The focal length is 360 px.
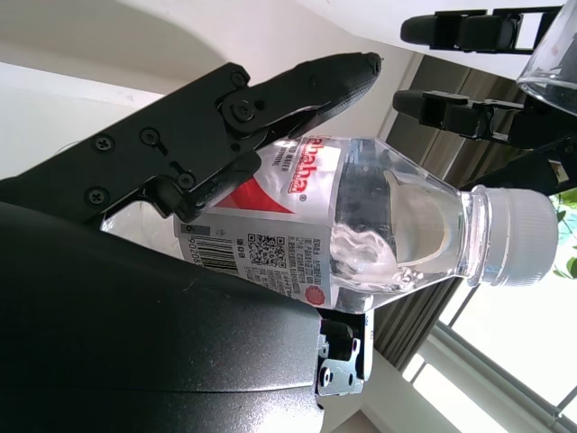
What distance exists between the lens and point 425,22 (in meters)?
0.236

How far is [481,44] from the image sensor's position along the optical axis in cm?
21.5

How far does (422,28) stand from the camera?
9.39 inches

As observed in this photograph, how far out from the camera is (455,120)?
0.243 metres

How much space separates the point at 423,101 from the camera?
0.259 meters

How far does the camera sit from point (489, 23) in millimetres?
208

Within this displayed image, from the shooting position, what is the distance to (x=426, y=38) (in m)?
0.239

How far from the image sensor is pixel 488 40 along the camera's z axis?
211mm
